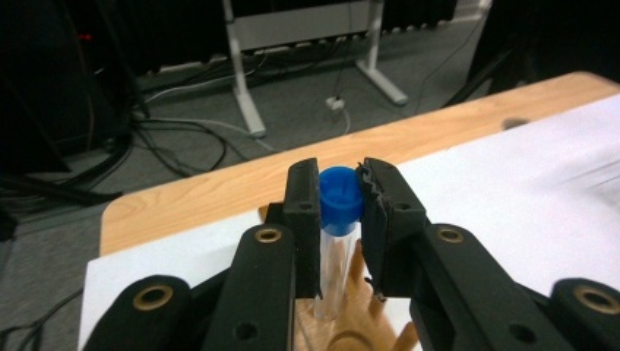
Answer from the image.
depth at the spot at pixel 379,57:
201 cm
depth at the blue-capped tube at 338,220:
9 cm
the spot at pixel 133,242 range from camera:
32 cm
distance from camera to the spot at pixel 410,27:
229 cm
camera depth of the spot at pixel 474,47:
210 cm
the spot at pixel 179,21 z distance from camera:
175 cm
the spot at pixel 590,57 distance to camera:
112 cm
